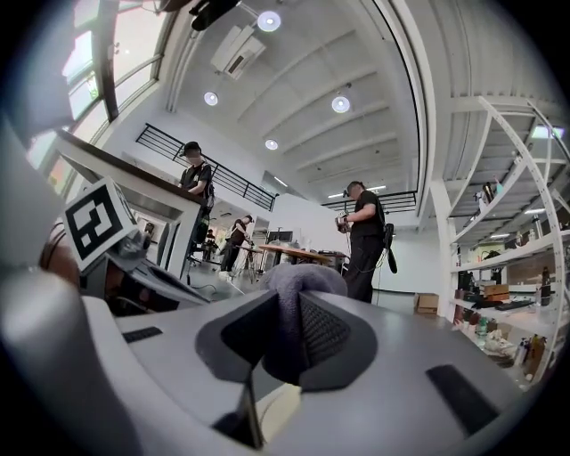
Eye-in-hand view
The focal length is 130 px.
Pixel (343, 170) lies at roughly 6.46m from the camera.
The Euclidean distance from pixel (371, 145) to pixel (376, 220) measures 5.48m.
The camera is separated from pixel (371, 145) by 4.66m.
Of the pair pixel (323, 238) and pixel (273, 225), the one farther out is pixel (273, 225).
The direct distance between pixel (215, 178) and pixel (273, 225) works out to 3.10m.
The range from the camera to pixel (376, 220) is 1.21m.
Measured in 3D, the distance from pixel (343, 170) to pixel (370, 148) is 1.83m.
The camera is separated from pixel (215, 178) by 4.85m.
